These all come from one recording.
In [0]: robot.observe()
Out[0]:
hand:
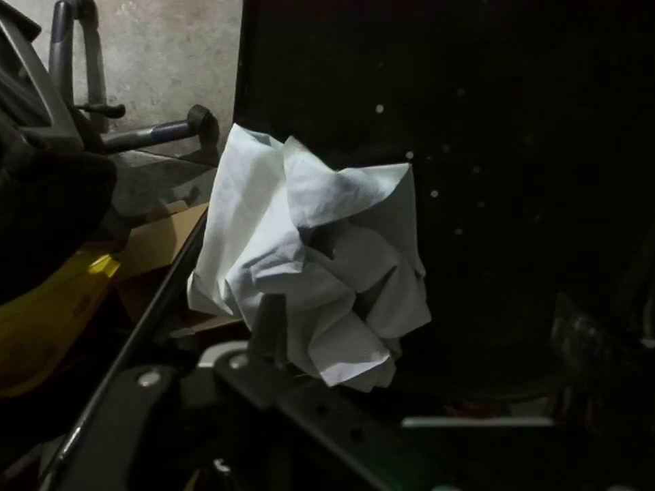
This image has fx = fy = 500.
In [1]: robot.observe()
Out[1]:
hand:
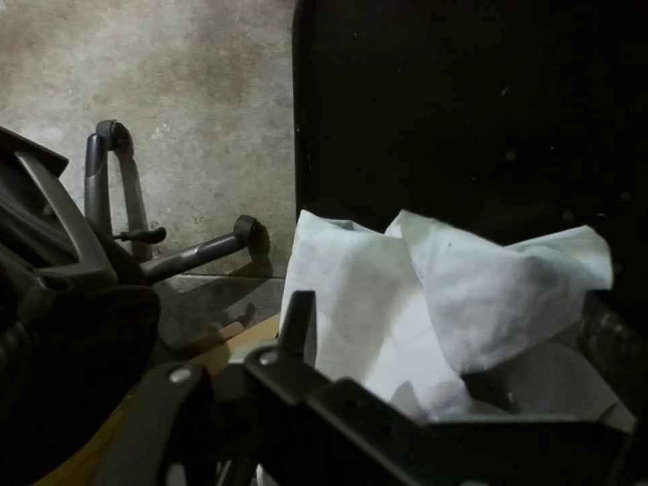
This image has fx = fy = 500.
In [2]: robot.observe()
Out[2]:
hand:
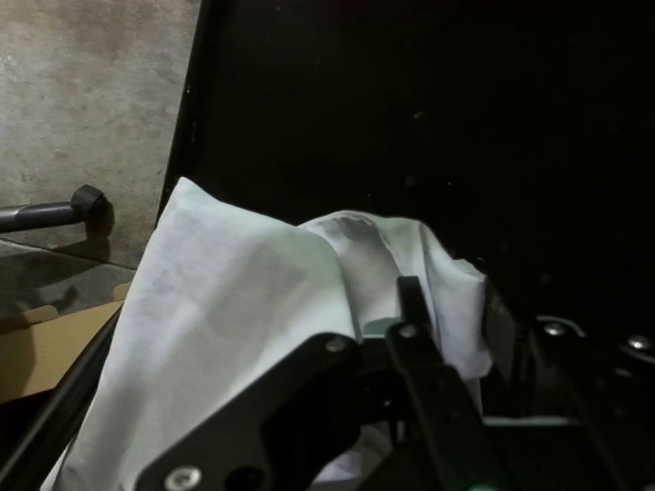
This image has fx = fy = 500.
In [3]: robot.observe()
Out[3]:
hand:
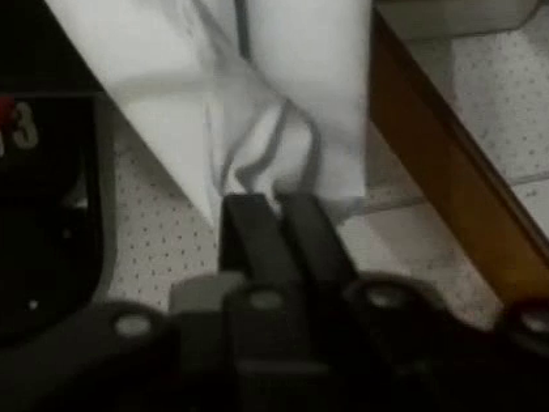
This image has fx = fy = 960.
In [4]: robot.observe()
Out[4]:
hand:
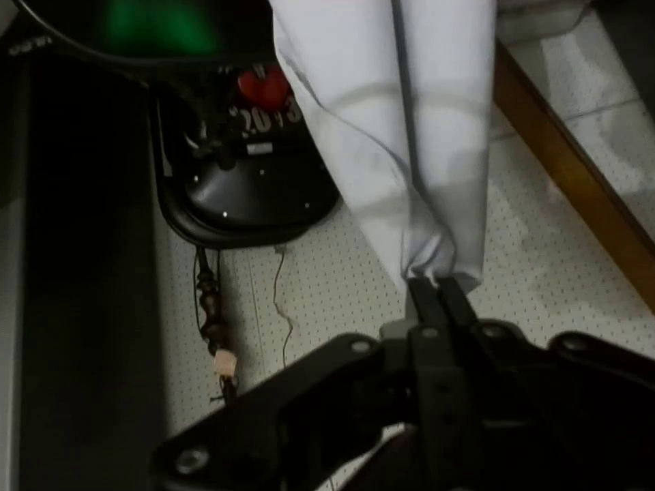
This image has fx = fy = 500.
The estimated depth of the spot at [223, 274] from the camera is 153.2 cm.
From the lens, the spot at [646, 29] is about 137.5 cm away.
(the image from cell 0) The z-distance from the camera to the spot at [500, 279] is 45.8 cm.
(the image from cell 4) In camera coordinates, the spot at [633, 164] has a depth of 147.7 cm.
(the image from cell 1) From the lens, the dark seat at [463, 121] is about 27.9 cm away.
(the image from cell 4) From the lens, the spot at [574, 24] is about 163.3 cm away.
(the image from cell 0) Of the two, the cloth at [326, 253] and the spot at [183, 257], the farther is the spot at [183, 257].
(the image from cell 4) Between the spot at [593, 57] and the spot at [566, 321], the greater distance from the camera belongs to the spot at [593, 57].
